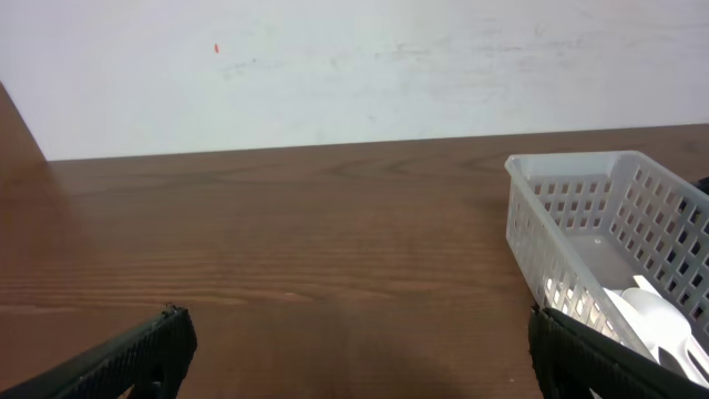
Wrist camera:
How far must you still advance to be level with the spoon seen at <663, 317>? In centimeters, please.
approximately 12.8 centimeters
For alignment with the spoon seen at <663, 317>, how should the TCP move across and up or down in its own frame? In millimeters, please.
right by 226 millimeters; down by 121 millimeters
